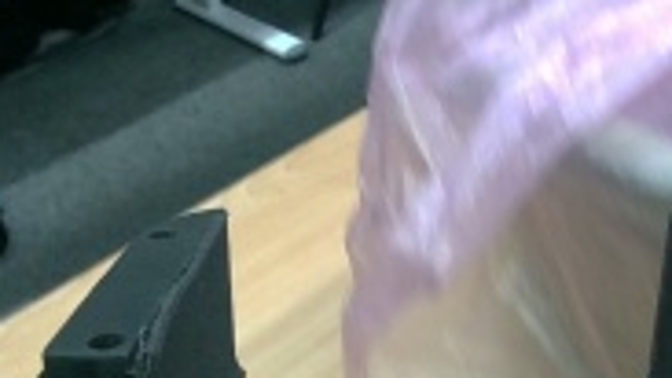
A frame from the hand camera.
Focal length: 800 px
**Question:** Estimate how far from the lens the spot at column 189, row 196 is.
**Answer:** The spot at column 189, row 196 has a depth from the camera of 1.57 m.

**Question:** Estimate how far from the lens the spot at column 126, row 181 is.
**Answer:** The spot at column 126, row 181 has a depth from the camera of 1.63 m.

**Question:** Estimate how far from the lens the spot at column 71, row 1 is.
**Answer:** The spot at column 71, row 1 has a depth from the camera of 2.14 m.

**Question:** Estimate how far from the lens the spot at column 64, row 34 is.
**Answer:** The spot at column 64, row 34 has a depth from the camera of 2.18 m.

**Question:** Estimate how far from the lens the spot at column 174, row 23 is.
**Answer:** The spot at column 174, row 23 has a depth from the camera of 2.18 m.

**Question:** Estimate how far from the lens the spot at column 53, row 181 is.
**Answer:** The spot at column 53, row 181 has a depth from the camera of 1.67 m.

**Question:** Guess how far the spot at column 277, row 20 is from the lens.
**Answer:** The camera depth at the spot at column 277, row 20 is 2.09 m.

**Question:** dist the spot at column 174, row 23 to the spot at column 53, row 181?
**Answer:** The 3D distance between the spot at column 174, row 23 and the spot at column 53, row 181 comes to 0.68 m.

